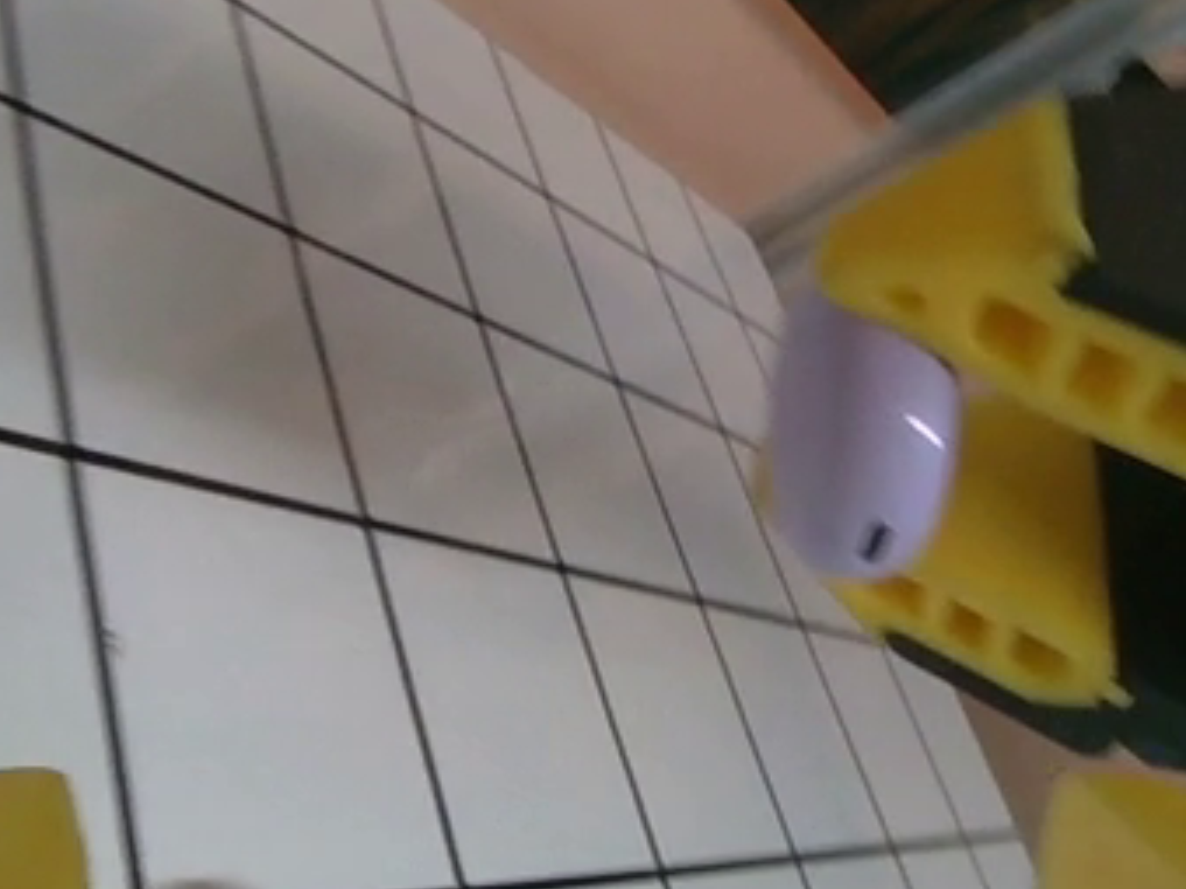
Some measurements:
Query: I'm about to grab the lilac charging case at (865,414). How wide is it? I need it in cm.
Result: 2.7 cm
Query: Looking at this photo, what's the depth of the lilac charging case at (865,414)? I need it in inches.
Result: 7.4 in
